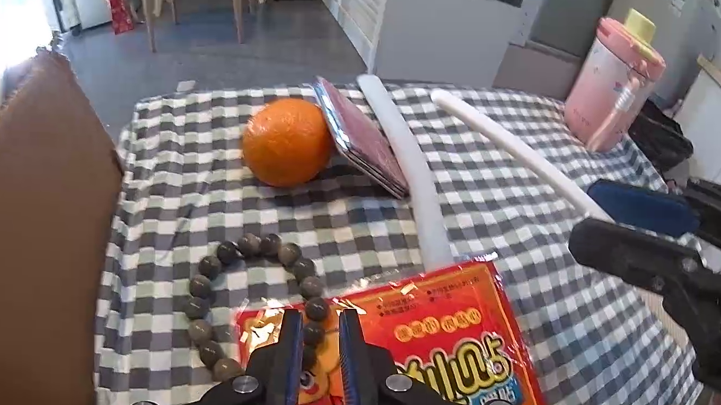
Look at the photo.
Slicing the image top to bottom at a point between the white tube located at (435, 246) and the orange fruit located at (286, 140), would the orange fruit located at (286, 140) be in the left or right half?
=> left
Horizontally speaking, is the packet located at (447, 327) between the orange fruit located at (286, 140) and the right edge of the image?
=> yes
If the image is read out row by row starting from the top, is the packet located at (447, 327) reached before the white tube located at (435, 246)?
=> no
